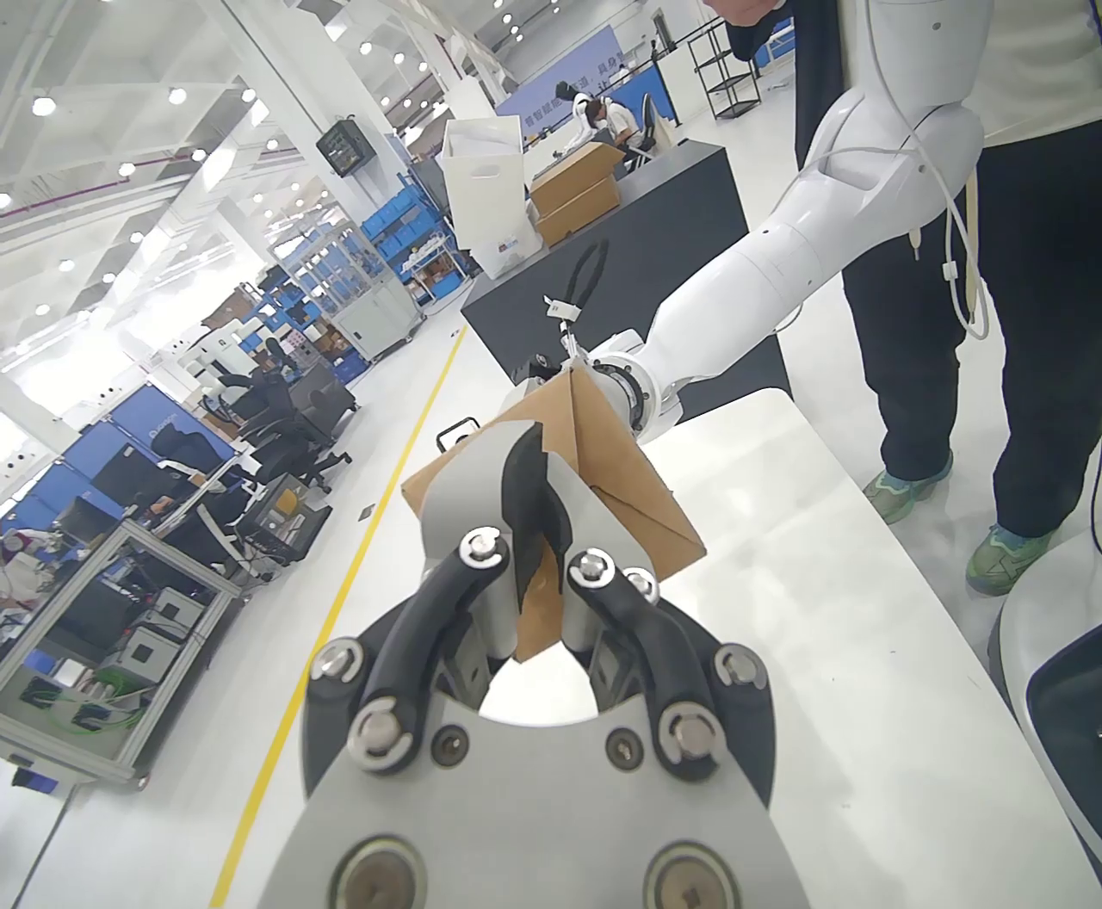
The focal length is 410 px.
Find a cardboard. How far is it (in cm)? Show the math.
Position in the image: (598, 200)
Endpoints: (541, 235), (617, 188)
Size in the image = √((617 − 541)² + (235 − 188)²) = 89 px
True size ≈ 21.3 cm
Distance = focal length × true size ÷ size in the image = 410 × 21.3 ÷ 89 = 98.1 cm
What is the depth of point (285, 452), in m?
3.522
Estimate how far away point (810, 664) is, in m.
0.359
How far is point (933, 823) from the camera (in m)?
0.246
